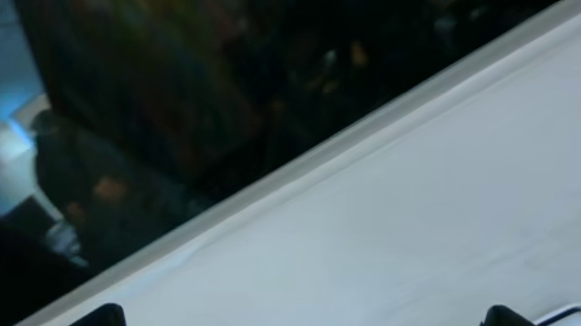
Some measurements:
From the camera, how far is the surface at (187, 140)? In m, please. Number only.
0.564
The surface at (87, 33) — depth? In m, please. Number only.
0.521
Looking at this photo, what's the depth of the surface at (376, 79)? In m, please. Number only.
0.525
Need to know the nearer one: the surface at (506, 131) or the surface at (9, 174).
surface at (506, 131)
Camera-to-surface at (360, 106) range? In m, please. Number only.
0.538
